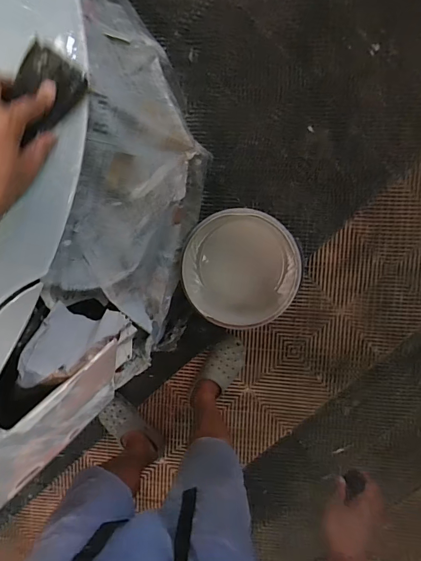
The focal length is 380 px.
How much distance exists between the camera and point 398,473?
4.333 ft

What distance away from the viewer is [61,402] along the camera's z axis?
1.828ft

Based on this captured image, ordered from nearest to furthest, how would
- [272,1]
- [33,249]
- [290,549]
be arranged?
[33,249], [272,1], [290,549]

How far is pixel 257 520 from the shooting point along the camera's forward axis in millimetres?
1357

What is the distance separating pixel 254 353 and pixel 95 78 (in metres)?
0.933

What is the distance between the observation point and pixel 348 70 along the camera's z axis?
1.126 m

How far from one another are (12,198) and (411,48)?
4.174ft

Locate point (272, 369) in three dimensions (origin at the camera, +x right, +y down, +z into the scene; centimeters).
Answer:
(20.9, 30.0, 127.4)

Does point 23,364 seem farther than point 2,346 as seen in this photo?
Yes

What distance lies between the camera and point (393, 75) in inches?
44.04

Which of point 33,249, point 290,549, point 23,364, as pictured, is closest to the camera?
point 33,249

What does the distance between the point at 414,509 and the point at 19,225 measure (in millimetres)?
1613

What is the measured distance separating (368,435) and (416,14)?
1.285m

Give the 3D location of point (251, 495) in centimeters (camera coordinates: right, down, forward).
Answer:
(14.6, 76.2, 134.1)

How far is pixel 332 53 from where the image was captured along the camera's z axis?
111.9 cm

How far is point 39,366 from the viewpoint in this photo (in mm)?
580

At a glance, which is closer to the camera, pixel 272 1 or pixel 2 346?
pixel 2 346

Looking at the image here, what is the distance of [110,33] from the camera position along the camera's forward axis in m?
0.667

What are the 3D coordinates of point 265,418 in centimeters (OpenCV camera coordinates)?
(19.2, 47.6, 130.5)

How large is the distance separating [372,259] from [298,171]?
0.362 m

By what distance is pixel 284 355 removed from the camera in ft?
4.124

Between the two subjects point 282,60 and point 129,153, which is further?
point 282,60

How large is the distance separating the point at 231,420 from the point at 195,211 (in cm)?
76.0
